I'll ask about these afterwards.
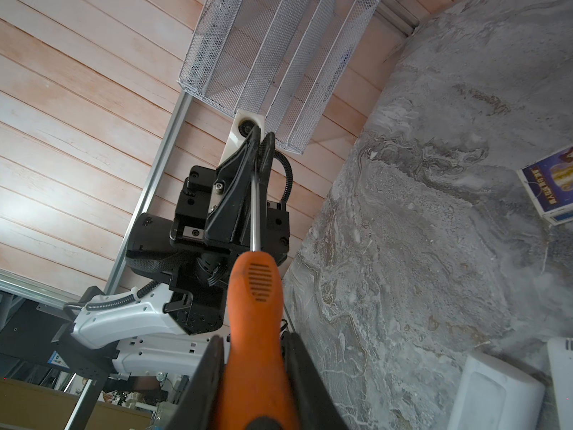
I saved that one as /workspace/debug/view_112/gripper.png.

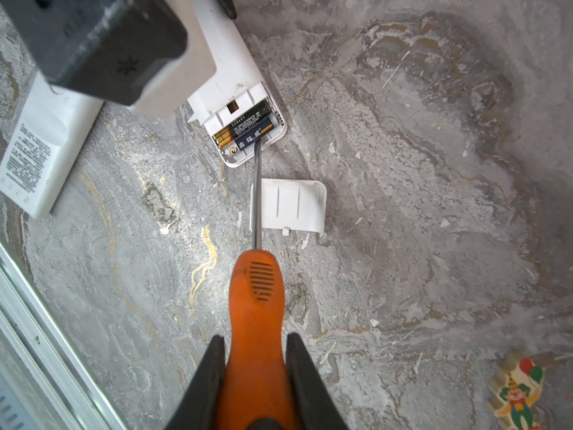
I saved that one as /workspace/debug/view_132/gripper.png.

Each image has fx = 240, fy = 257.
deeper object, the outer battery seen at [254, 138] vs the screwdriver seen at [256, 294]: the outer battery
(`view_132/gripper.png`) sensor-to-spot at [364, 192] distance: 19 centimeters
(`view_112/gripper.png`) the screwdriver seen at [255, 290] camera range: 9 centimeters
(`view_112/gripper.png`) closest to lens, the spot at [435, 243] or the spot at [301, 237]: the spot at [435, 243]
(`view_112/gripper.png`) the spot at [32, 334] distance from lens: 61 centimeters
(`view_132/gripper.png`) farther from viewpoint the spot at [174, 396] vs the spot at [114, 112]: the spot at [174, 396]
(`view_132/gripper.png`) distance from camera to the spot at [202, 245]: 19 centimeters
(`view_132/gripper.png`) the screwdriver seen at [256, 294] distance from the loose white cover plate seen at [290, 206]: 10 centimeters
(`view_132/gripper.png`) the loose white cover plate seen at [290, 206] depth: 18 centimeters
